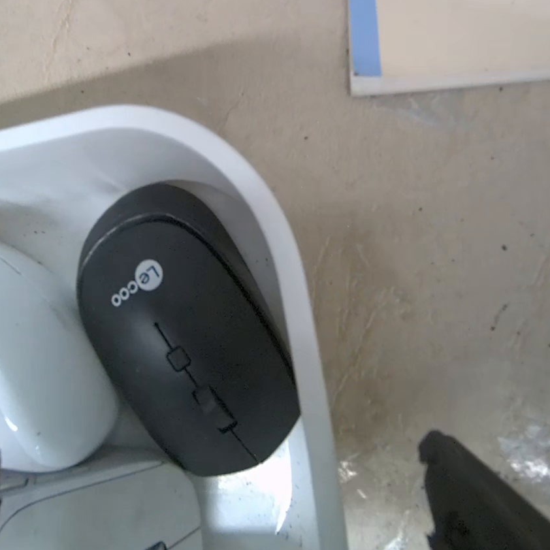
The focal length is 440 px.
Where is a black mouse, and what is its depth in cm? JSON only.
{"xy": [185, 338], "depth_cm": 14.2}
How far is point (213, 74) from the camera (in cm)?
18.0
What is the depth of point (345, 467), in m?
0.156
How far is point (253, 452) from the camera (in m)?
0.141
